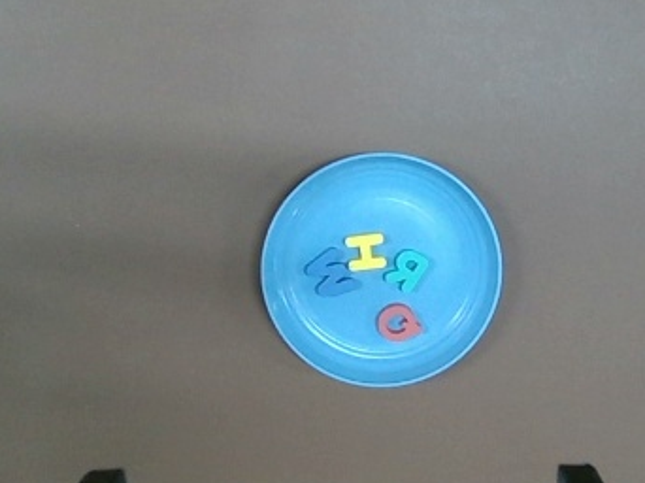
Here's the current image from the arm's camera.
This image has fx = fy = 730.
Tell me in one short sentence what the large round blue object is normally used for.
It is normally used for serving or holding food.
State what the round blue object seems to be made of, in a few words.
Shiny plastic
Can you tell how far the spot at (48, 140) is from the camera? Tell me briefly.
The distance from the camera to the spot at (48, 140) is 61.7 cm.
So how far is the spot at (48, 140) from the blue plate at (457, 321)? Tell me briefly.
From the spot at (48, 140) to the blue plate at (457, 321) it is 37.0 cm.
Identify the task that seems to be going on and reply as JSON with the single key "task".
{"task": "picking up or placing toy letters on a plate"}
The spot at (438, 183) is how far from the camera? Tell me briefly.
The estimated depth of the spot at (438, 183) from the camera is 58.7 cm.
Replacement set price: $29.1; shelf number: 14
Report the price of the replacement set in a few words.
$29.1
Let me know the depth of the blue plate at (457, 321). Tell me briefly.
From the lens, the blue plate at (457, 321) is about 61.4 cm away.
